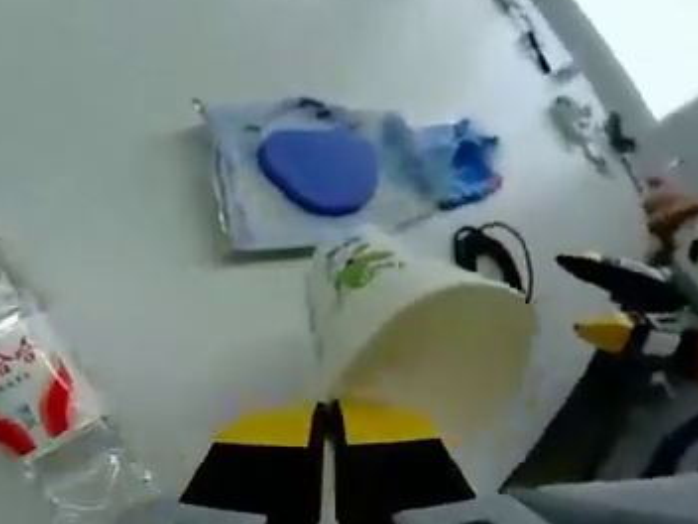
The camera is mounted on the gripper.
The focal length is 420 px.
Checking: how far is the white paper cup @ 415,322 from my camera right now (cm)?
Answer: About 11.9 cm
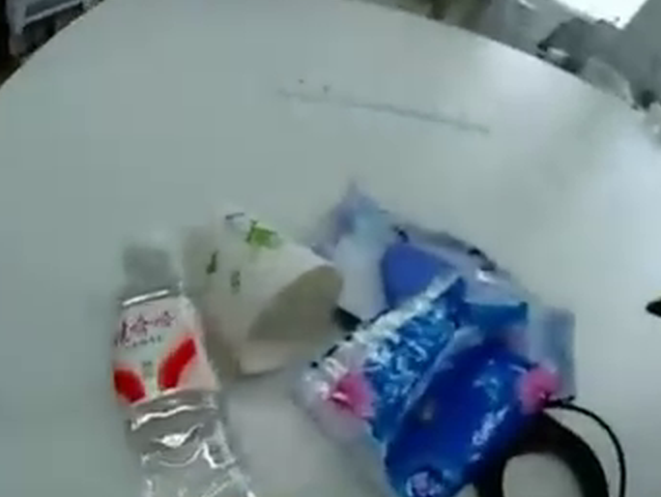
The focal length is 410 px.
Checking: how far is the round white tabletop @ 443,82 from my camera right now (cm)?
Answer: About 61.8 cm
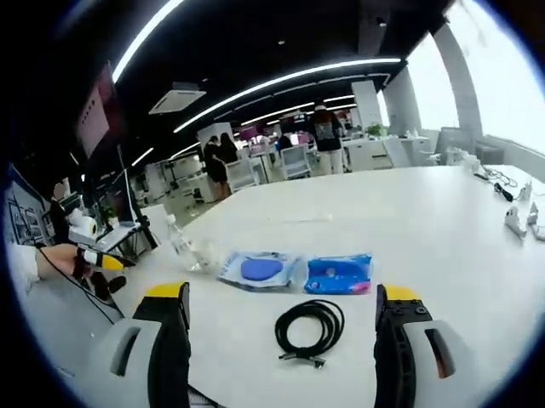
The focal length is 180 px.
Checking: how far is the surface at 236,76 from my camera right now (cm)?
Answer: About 297.7 cm
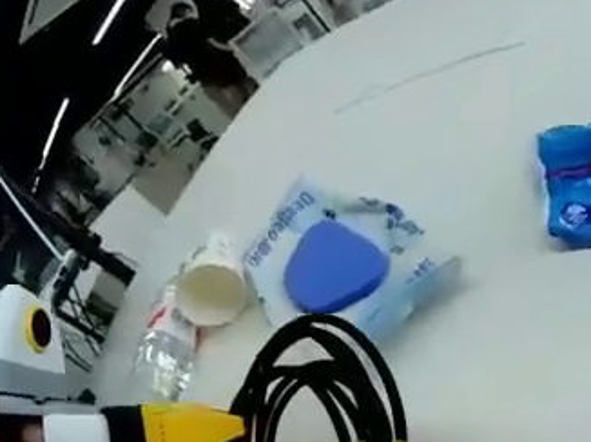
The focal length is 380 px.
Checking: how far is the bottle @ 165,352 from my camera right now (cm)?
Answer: About 35.3 cm
